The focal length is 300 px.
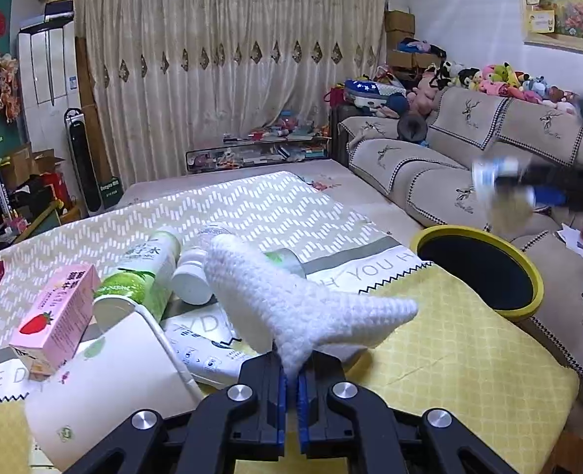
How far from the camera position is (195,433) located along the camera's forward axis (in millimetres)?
58

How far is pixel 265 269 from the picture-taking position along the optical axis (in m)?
0.124

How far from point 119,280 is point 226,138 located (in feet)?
8.947

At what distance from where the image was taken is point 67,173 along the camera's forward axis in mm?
1909

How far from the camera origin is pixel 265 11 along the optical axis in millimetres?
2250

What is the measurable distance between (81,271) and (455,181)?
4.960ft

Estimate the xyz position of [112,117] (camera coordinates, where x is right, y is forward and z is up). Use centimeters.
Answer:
(-165.2, 231.8, 114.8)

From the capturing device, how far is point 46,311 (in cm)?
19.8

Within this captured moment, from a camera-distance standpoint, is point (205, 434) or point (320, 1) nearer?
point (205, 434)

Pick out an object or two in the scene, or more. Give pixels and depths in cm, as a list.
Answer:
- white paper cup (101, 398): 10.0 cm
- pink strawberry carton (56, 319): 18.9 cm
- green drink bottle (140, 275): 21.5 cm
- bin (530, 275): 39.3 cm
- yellow table cover (461, 369): 19.9 cm
- white knitted cloth (288, 304): 10.9 cm

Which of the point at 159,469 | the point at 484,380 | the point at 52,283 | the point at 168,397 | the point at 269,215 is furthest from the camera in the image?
the point at 269,215

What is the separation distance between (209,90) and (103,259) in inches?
106.65

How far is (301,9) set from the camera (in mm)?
2300

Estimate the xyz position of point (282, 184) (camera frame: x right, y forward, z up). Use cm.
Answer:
(-1.4, 48.6, 8.4)

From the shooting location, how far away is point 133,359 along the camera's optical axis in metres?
0.117

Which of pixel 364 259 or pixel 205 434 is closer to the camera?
pixel 205 434

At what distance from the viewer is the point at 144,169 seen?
104.04 inches

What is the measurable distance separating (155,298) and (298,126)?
278.5cm
